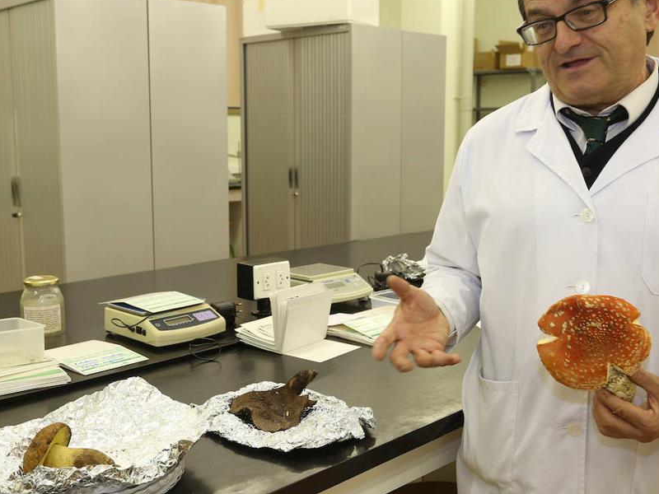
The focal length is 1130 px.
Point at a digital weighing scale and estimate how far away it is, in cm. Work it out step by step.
Pixel: (165, 324)
Opposite edges: (105, 325), (224, 323)
Size in pixels = √((224 − 105)² + (325 − 323)²) = 119 px
Real size ≈ 20.1 cm
Depth = focal length × real size / size in pixels = 1130 × 20.1 / 119 = 190.9 cm
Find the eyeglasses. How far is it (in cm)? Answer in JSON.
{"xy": [570, 19], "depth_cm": 142.5}
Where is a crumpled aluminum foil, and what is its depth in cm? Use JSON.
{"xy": [93, 426], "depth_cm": 141.0}
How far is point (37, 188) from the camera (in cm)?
316.0
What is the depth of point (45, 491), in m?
1.21
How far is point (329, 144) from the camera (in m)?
3.96
